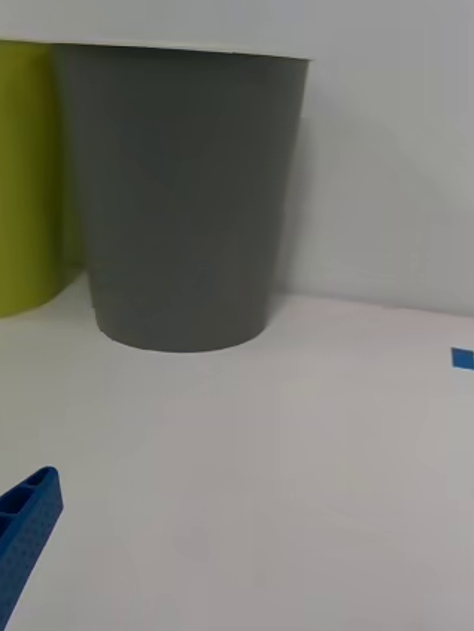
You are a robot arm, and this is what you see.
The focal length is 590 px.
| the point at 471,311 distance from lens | 58.7 centimetres |
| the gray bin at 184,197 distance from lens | 41.8 centimetres |
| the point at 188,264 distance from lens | 44.3 centimetres |
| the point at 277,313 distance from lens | 57.1 centimetres |
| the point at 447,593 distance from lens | 26.3 centimetres |
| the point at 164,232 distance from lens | 43.0 centimetres |
